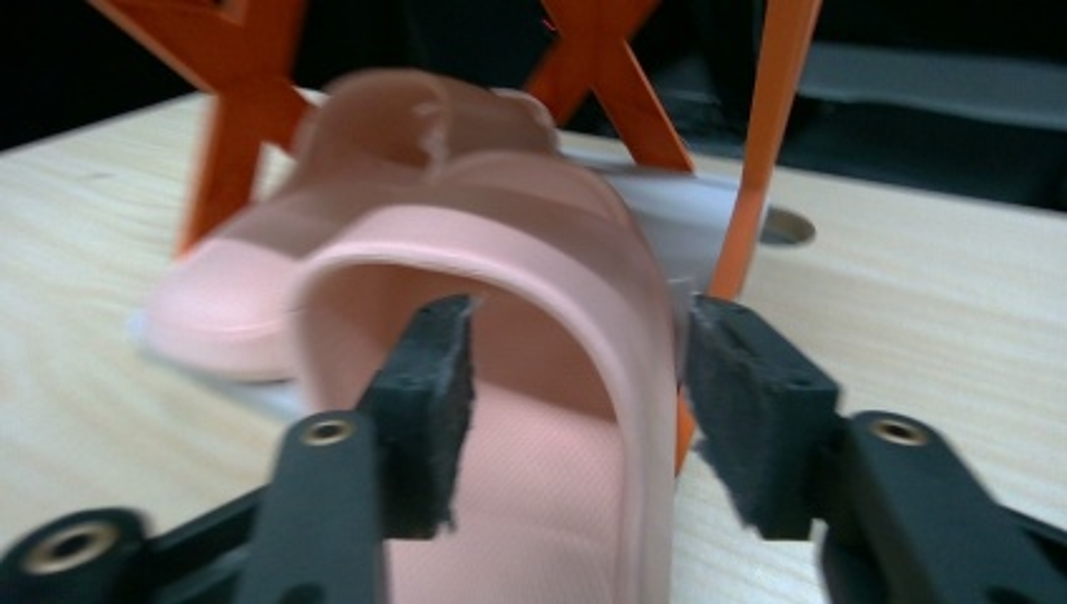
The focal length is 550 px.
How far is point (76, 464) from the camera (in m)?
0.191
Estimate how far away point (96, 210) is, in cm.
34.8
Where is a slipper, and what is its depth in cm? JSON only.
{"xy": [401, 119], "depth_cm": 29.6}
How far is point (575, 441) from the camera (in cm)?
16.7
